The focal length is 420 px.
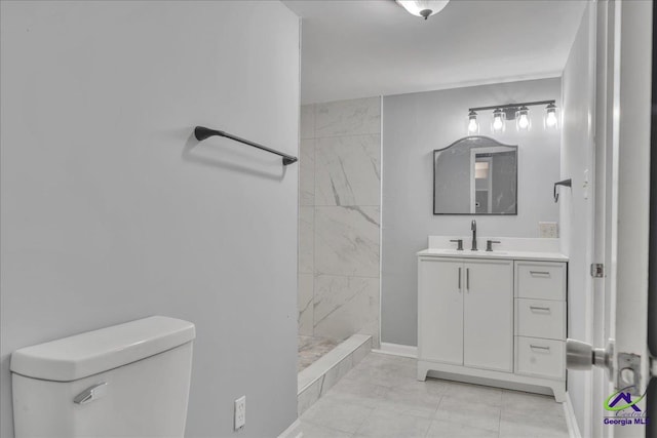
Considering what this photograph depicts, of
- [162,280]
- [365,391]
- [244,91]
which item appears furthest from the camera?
[365,391]

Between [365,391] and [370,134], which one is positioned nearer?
[365,391]

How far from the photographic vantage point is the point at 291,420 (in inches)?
85.0

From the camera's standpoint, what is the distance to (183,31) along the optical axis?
1.44 meters

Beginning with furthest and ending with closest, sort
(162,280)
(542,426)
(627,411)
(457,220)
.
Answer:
1. (457,220)
2. (542,426)
3. (162,280)
4. (627,411)

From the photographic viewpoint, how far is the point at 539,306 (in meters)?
2.78

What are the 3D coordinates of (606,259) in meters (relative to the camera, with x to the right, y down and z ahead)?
(0.39, 0.06, 0.60)

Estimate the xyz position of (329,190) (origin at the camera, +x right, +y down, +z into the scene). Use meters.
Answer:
(0.00, -0.26, 3.86)

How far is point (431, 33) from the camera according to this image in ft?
7.92

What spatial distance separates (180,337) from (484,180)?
2804mm

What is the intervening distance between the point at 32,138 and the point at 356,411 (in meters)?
2.25

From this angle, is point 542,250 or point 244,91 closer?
point 244,91

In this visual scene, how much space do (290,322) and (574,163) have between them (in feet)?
5.80

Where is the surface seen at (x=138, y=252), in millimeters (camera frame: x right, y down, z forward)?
(-575, 102, 1281)

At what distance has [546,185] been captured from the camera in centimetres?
318

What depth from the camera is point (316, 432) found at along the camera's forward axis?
2.32 m

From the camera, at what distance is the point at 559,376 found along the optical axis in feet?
8.88

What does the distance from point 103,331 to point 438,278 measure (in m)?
2.36

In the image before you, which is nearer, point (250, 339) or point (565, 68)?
point (250, 339)

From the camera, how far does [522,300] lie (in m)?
2.81

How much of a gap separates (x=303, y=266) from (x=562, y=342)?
217cm

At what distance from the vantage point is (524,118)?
3117 millimetres

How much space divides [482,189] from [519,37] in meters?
1.21
